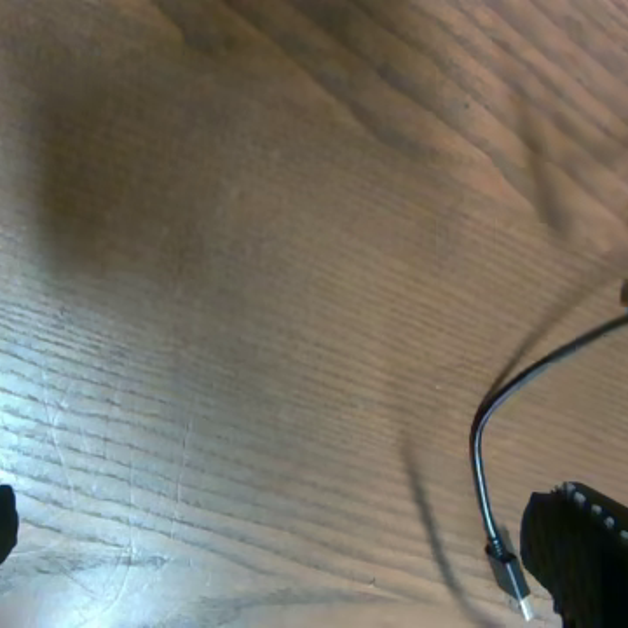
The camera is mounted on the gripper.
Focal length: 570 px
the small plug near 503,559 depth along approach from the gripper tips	121 mm
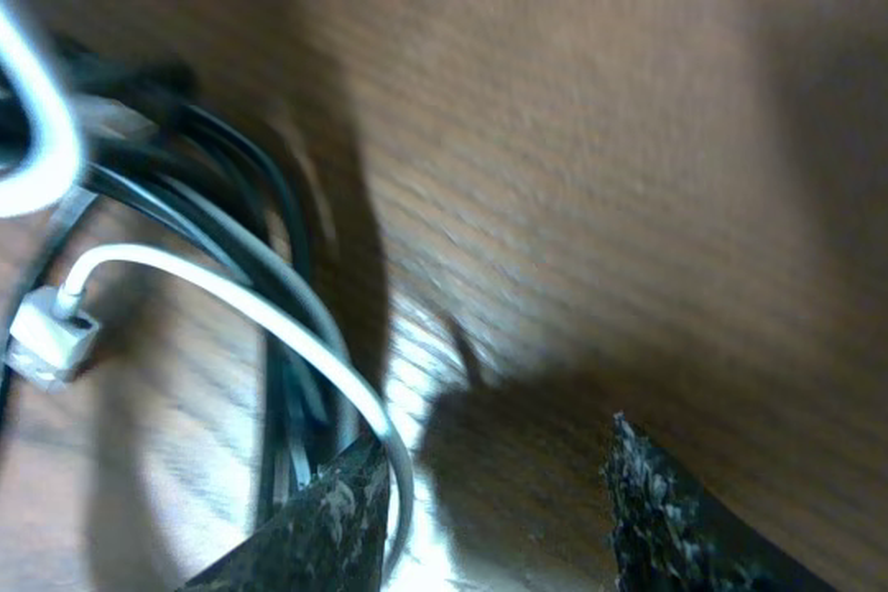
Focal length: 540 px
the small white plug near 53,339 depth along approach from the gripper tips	35 mm
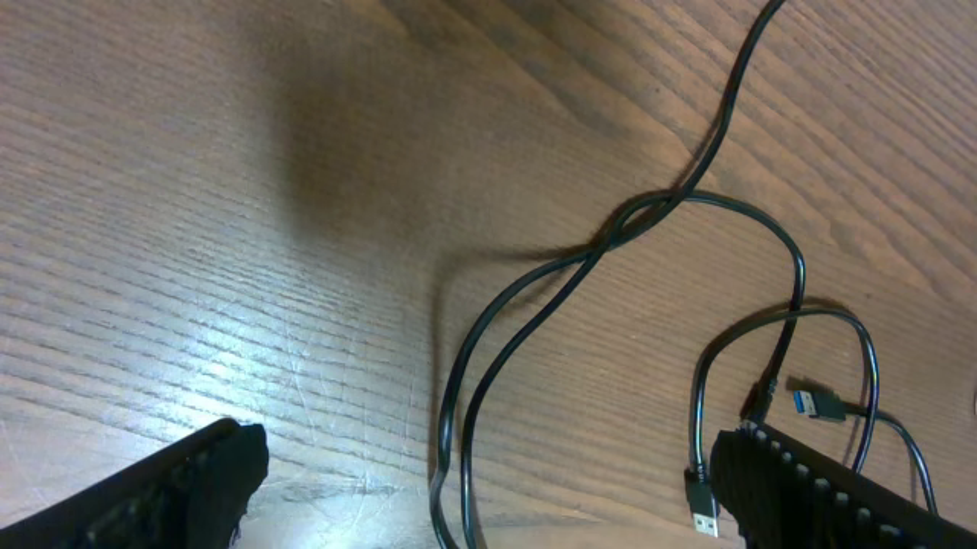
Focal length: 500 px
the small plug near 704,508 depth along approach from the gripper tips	113 mm
